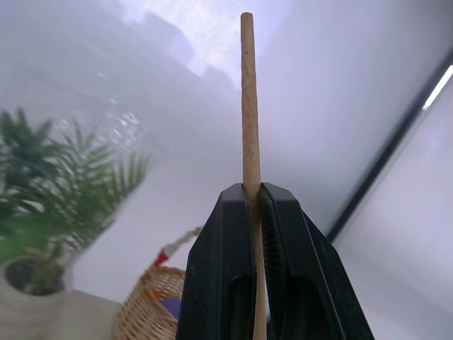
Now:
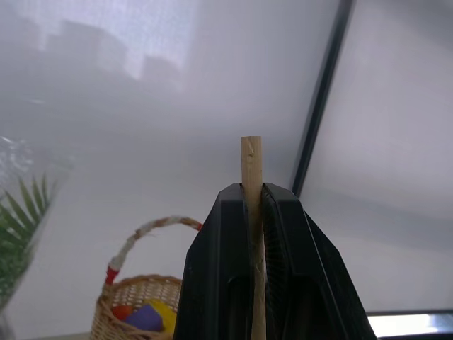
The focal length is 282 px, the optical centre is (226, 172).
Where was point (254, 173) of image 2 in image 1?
moved
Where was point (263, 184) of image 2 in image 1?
on the gripper
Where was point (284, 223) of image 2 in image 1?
on the gripper
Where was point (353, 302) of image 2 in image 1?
on the gripper
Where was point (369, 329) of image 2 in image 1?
on the gripper
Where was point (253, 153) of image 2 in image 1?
moved
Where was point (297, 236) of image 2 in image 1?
on the gripper
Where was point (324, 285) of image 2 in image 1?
on the gripper
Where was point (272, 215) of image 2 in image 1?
on the gripper
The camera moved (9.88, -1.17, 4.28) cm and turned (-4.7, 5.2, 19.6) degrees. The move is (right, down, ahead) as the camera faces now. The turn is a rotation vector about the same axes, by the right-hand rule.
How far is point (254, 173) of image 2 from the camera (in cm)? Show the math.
Same point in image 1: it moved, so can't triangulate
Depth by eye ≈ 9.4 cm
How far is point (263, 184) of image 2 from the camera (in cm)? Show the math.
Same point in image 1: it moves with the camera, so can't triangulate
Depth by eye ≈ 9.8 cm
